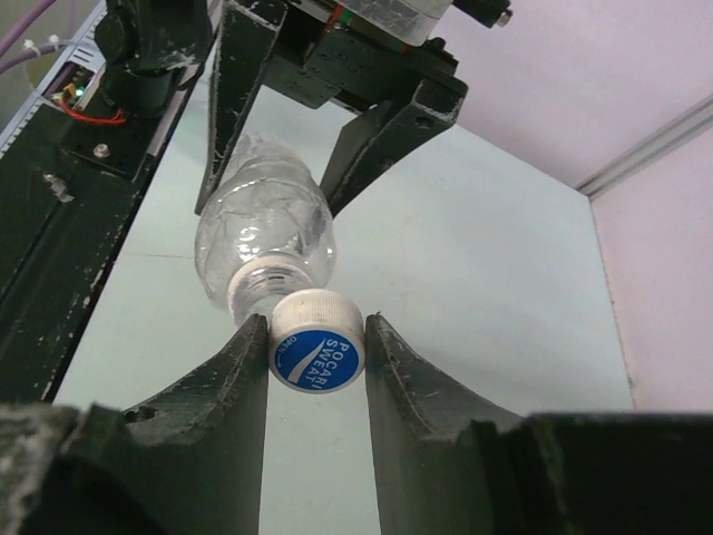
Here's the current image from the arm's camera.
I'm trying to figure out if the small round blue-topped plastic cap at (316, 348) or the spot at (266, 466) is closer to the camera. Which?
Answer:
small round blue-topped plastic cap at (316, 348)
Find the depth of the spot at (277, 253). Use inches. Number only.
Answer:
6.7
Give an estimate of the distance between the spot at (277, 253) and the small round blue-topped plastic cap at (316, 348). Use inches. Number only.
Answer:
1.9
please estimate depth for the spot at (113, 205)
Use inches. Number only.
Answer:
17.2
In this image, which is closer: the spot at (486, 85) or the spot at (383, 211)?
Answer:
spot at (383, 211)
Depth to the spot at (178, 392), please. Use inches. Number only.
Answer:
3.4
